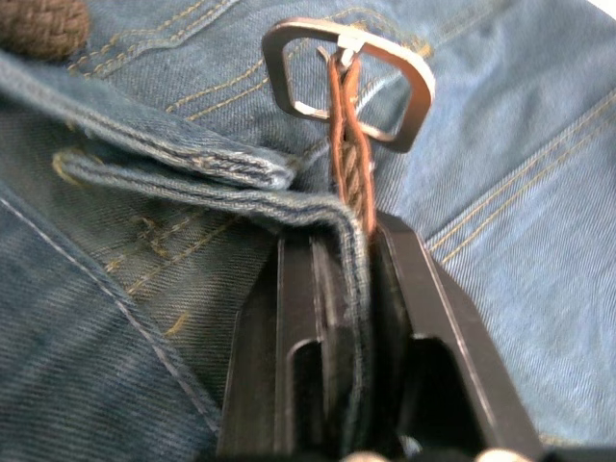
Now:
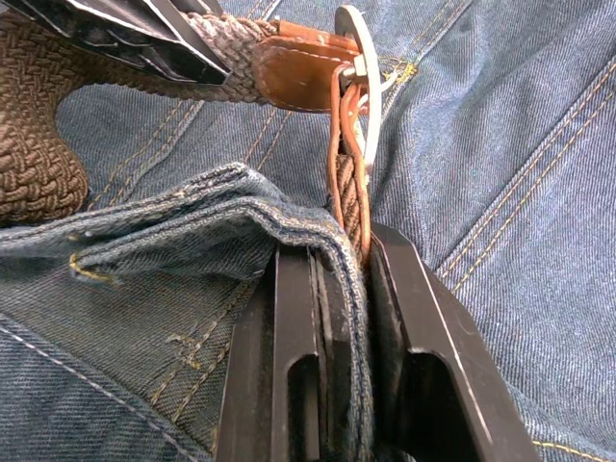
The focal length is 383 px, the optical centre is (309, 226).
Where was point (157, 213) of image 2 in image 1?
moved
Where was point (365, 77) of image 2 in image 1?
moved
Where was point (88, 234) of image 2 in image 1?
moved
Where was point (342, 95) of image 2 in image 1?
on the gripper
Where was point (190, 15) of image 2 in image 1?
out of view
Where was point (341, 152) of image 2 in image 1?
on the gripper
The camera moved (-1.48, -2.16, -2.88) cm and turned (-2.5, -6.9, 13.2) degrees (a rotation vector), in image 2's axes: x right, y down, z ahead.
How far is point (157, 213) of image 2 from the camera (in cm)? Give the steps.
In image 1: it moved, so can't triangulate
Estimated depth ≈ 7.8 cm
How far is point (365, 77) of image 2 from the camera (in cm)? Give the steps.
In image 1: it moved, so can't triangulate
Estimated depth ≈ 9.2 cm
